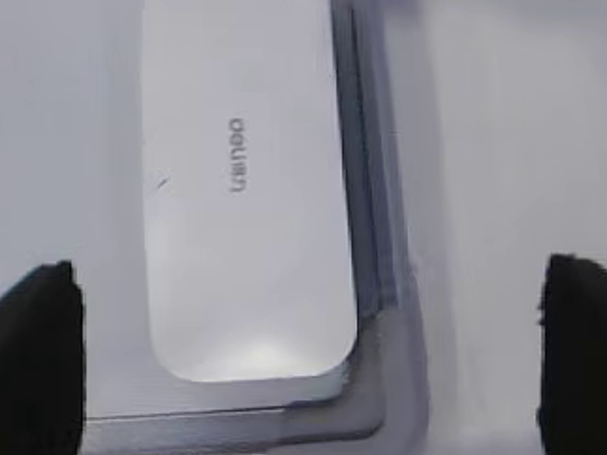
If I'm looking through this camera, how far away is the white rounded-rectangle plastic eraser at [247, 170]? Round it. Maybe 11 inches.
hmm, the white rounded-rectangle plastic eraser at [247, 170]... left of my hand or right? For the white rounded-rectangle plastic eraser at [247, 170], it's left.
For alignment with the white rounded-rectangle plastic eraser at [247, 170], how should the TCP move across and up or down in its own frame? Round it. To center the white rounded-rectangle plastic eraser at [247, 170] on the tool axis, the gripper moves 1 inch to the left and 2 inches down.
